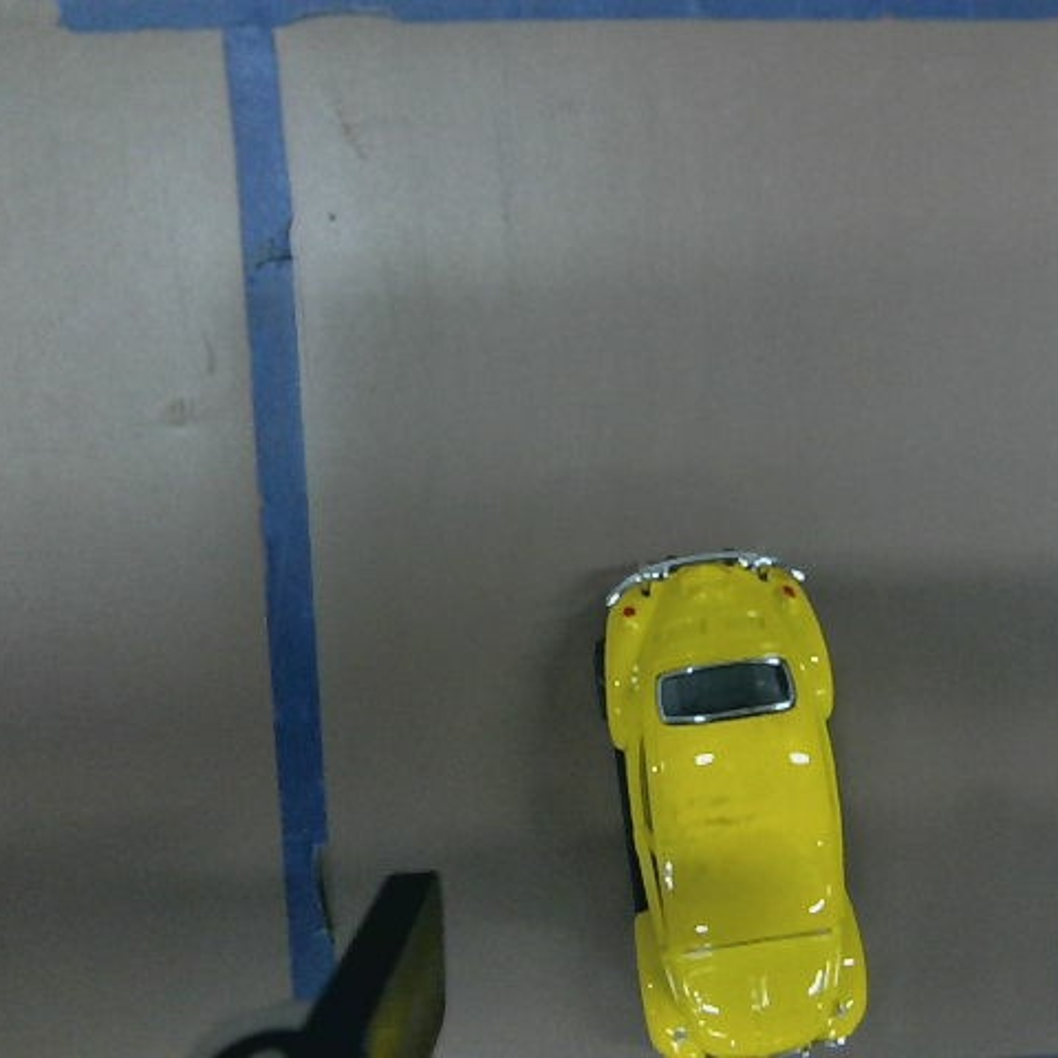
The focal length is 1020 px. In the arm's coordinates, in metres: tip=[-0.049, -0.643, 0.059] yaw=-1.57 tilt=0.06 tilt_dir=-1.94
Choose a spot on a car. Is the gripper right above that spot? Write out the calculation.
Car: pixel (715, 684)
Where the gripper would land: (720, 815)
Gap right in the picture ~ -0.001 m
Gap up in the picture ~ 0.024 m
Picture right, in the arm's axes = (cos(yaw), sin(yaw)) = (cos(-1.57), sin(-1.57)) = (0.001, -1.000)
Picture up, in the arm's axes = (-sin(yaw), cos(yaw)) = (1.000, 0.001)
Move = gap right * picture right + gap up * picture up = -0.001 * (0.001, -1.000) + 0.024 * (1.000, 0.001) = (0.024, 0.001) m
Target = tip + move = (-0.049, -0.643) + (0.024, 0.001) = (-0.025, -0.642) m
Distance to move = sqrt(0.024**2 + 0.001**2) = 0.024 m
Lined up (within 0.02 m)? 0.024 >= 0.02, so no
